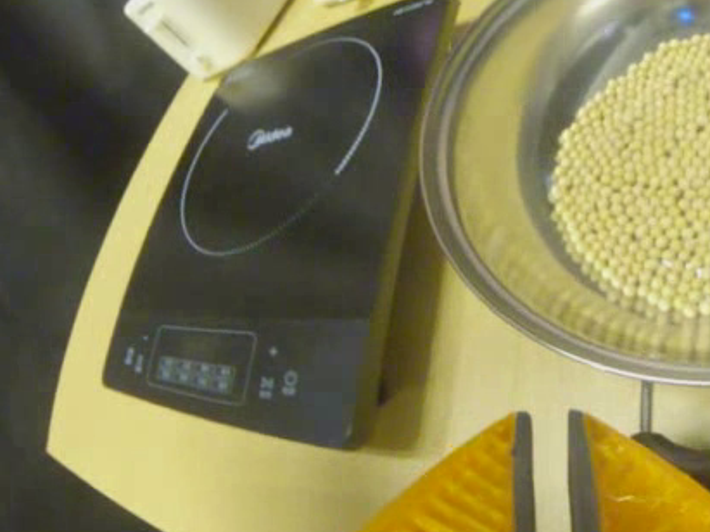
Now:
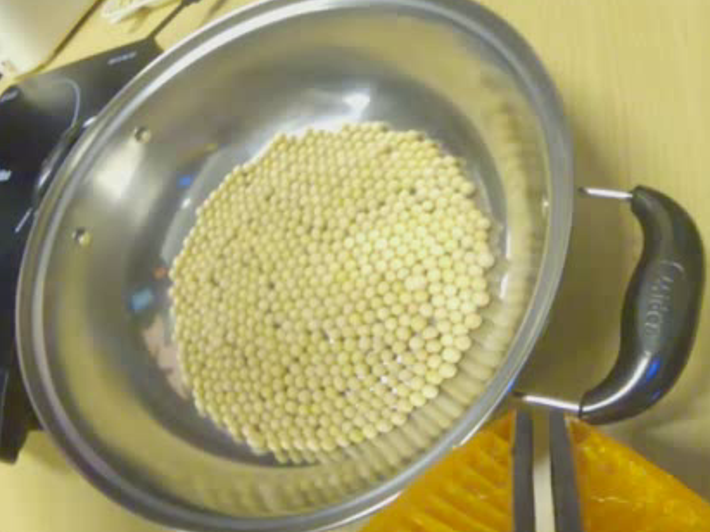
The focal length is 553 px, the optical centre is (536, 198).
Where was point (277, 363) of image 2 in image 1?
out of view
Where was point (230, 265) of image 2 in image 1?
[648, 163]
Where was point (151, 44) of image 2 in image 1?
out of view
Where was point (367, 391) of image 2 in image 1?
out of view
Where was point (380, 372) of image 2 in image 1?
out of view
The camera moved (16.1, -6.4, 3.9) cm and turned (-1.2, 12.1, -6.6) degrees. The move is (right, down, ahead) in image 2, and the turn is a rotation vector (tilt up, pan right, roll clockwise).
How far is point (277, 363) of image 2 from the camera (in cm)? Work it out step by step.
In image 1: out of view, so can't triangulate
Estimated depth: about 22.8 cm
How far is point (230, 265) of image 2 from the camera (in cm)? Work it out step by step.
In image 1: (648, 163)
Lens distortion: too large to triangulate
Estimated depth: about 25.9 cm
